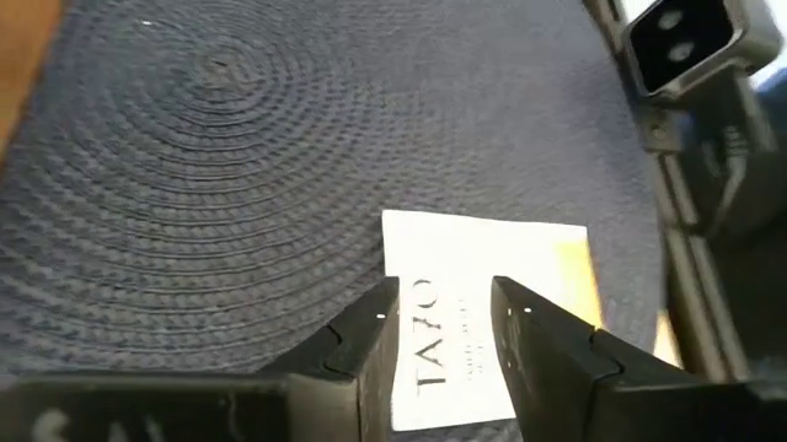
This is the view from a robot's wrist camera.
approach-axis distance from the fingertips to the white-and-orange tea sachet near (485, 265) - 3.0 centimeters
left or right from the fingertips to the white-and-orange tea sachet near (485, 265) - right
